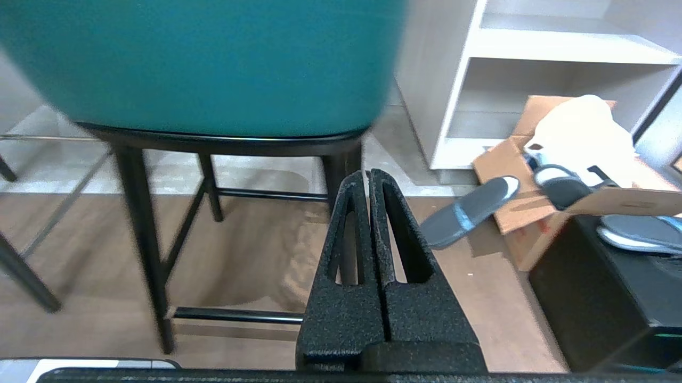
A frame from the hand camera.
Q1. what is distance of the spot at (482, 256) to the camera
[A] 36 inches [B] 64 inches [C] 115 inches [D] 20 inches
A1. A

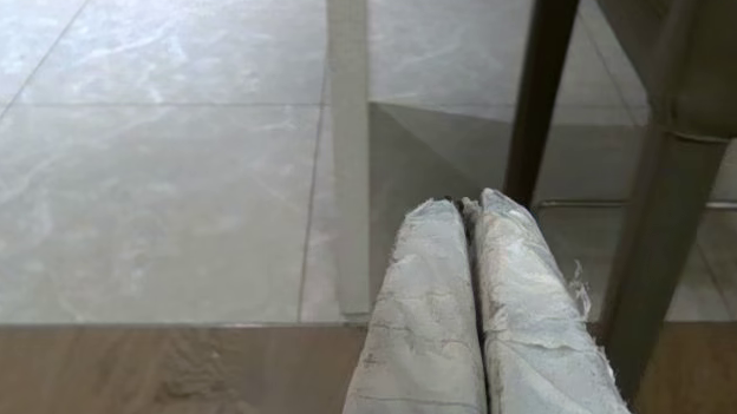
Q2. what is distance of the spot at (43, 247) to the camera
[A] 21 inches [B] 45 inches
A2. B

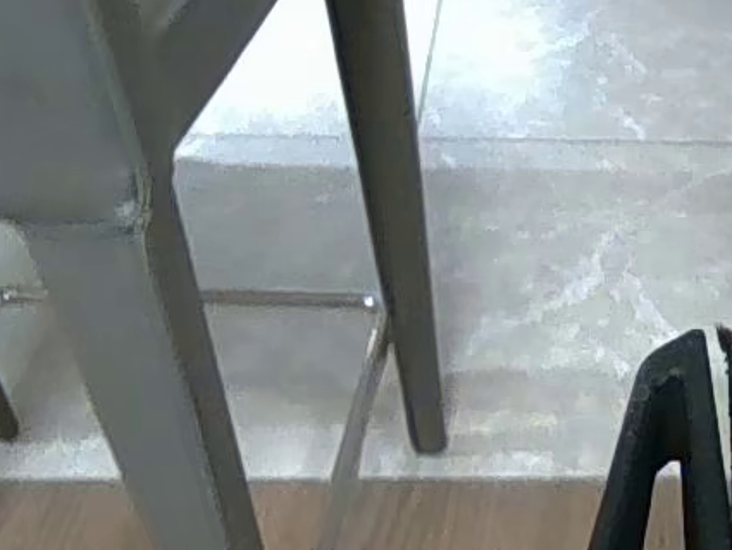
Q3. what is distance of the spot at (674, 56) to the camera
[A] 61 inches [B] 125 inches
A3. A

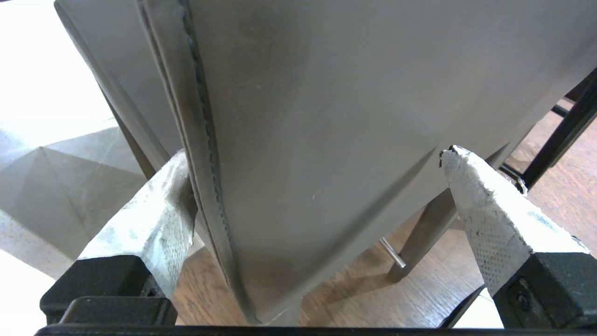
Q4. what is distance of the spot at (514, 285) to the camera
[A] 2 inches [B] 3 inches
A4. B

